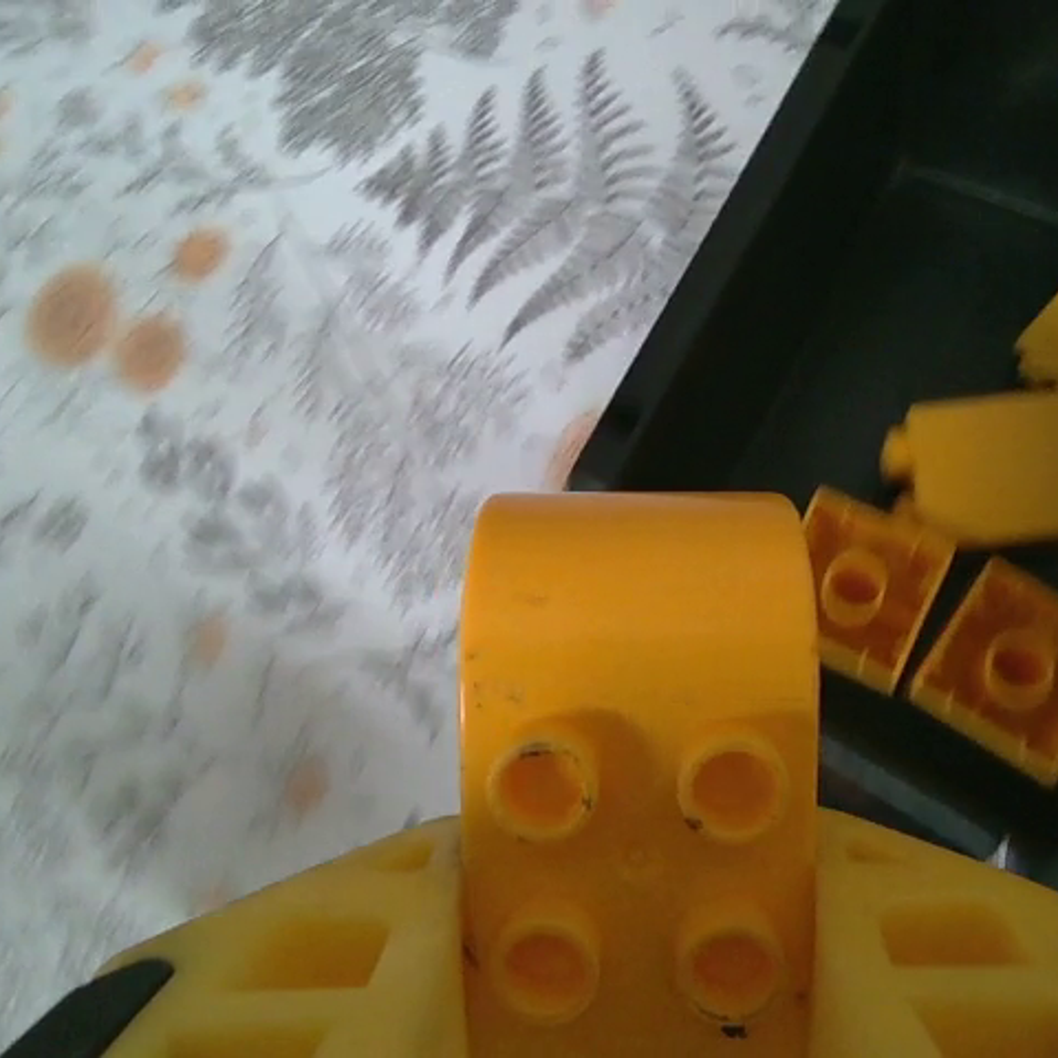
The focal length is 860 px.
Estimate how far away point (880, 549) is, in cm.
18.5
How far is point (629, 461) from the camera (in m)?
0.17
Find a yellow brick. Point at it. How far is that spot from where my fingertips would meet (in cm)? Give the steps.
Where the fingertips would meet: at (632, 856), depth ≈ 9.3 cm
Yellow brick: at (999, 468), depth ≈ 18.9 cm
Ahead = object depth - fingertip depth = 18.9 - 9.3 = 9.6 cm
Right of the fingertips ≈ 8.2 cm
Down from the fingertips ≈ -4.9 cm
Straight-line distance = √(ahead² + right² + down²) = √(9.6² + 8.2² + (-4.9)²) = 13.5 cm
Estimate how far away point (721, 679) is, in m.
0.07
